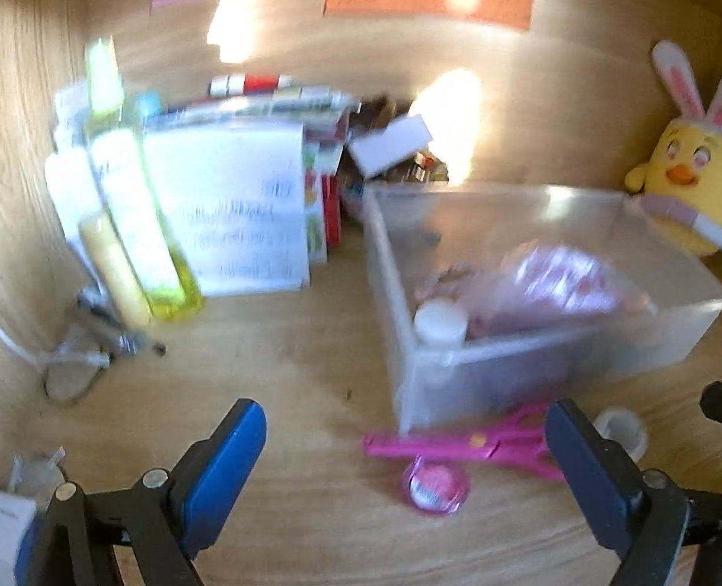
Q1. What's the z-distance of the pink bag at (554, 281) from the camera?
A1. 13.7 cm.

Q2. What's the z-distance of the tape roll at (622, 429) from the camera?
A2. 16.0 cm.

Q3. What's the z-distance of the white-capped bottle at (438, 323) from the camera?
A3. 19.0 cm.

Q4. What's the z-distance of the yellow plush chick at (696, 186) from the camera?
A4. 26.1 cm.

